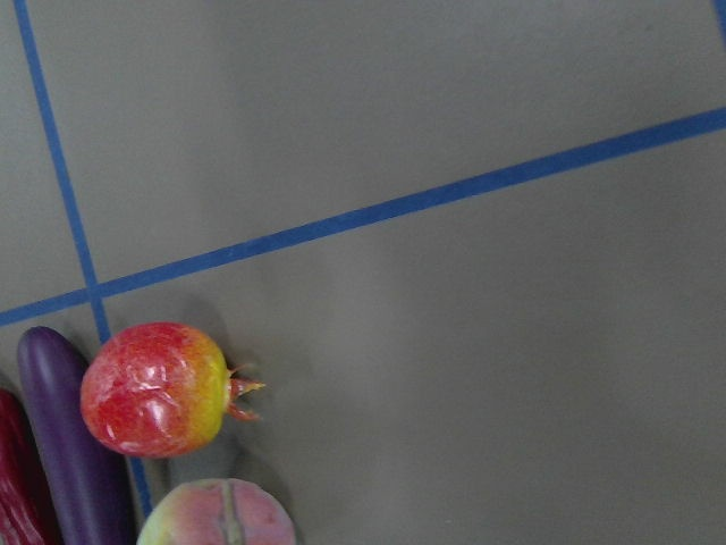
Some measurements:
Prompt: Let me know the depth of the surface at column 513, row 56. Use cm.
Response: 27.0 cm

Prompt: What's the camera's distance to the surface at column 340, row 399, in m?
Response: 0.310 m

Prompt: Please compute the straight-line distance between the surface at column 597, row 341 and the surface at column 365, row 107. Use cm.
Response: 17.6 cm

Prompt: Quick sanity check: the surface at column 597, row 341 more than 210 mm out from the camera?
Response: Yes

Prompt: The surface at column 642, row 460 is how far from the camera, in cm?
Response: 26.5 cm

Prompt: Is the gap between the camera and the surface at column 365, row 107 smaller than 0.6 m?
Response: Yes

